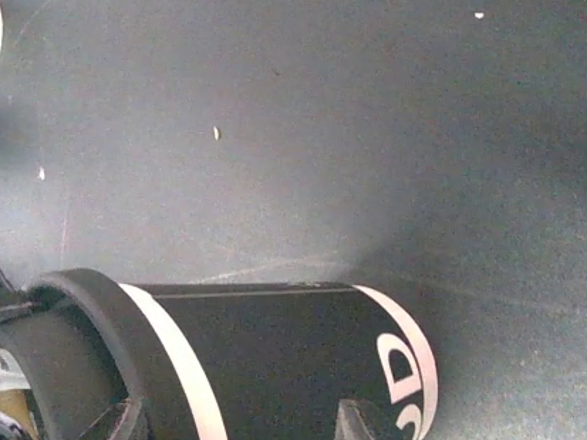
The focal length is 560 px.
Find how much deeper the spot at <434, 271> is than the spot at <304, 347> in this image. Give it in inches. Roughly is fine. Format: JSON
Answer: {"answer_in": 2}
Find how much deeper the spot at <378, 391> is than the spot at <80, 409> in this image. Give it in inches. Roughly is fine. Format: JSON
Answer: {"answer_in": 2}
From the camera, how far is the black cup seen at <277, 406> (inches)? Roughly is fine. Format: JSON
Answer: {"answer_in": 5}
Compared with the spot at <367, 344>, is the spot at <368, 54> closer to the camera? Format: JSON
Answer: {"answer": false}
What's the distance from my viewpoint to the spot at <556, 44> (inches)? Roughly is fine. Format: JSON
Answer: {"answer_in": 6}
